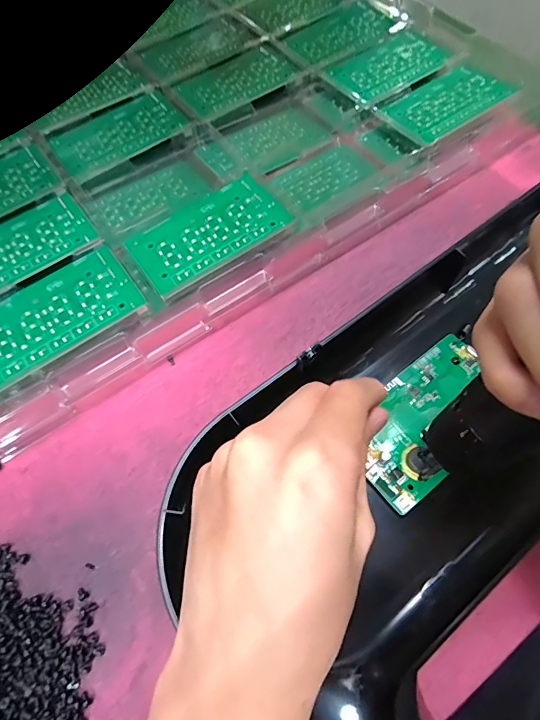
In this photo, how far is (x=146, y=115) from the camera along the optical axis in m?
0.37

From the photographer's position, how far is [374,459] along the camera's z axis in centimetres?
23.9

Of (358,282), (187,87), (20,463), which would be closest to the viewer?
(20,463)

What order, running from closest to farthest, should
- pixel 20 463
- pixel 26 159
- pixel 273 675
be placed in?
pixel 273 675, pixel 20 463, pixel 26 159

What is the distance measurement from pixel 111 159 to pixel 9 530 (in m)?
0.28

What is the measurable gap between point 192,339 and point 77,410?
8.4 cm

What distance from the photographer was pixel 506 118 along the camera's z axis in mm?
375

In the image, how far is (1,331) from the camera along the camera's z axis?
0.27m

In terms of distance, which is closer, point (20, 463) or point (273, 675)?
point (273, 675)

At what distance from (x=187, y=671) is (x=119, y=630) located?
0.303ft

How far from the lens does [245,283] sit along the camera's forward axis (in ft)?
0.96

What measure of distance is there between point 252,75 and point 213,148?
9.1cm

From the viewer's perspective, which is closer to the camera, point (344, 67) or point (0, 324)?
point (0, 324)

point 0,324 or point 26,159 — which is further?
point 26,159

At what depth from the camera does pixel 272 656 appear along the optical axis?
13.8cm

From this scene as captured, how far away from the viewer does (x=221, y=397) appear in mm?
274

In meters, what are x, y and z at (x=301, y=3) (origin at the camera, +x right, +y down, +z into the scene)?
(0.032, -0.364, 0.445)

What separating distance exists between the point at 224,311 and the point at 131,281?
64mm

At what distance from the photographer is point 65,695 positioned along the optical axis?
205 mm

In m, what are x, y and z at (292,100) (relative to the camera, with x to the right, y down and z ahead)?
(0.020, -0.234, 0.392)

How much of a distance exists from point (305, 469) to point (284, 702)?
0.242ft

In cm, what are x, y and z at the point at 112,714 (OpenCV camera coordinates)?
(-7.4, 16.6, 20.4)

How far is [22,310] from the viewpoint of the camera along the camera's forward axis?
27.9 centimetres
